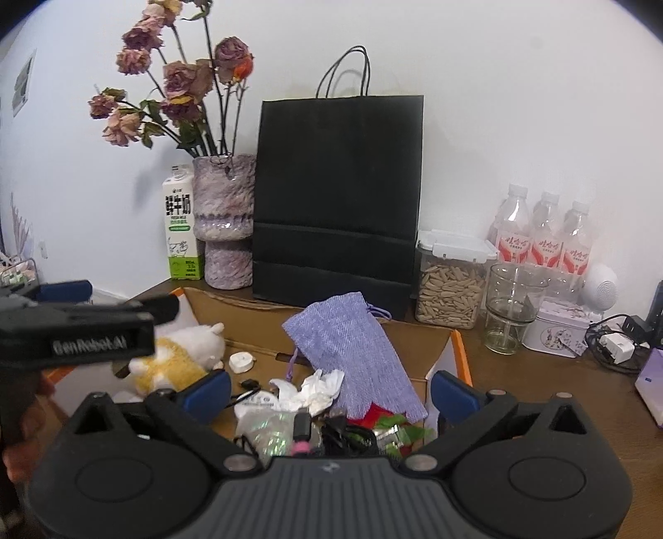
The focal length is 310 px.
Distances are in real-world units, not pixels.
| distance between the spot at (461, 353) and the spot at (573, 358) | 28.0 cm |
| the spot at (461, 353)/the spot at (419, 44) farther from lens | the spot at (419, 44) |
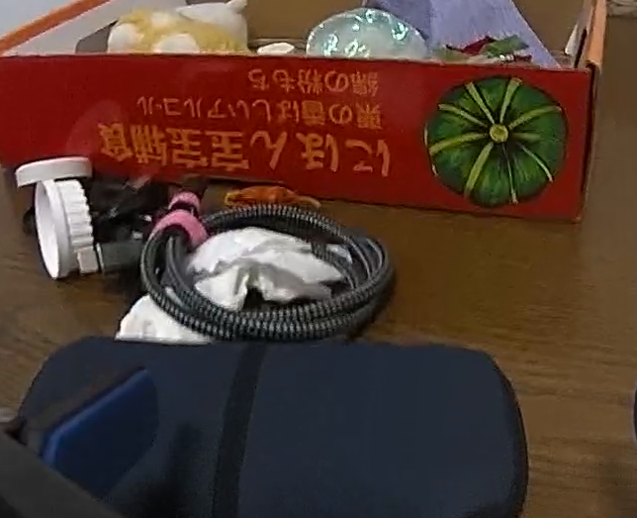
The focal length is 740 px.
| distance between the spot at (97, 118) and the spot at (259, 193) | 10.2 cm |
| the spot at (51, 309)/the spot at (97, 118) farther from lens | the spot at (97, 118) |
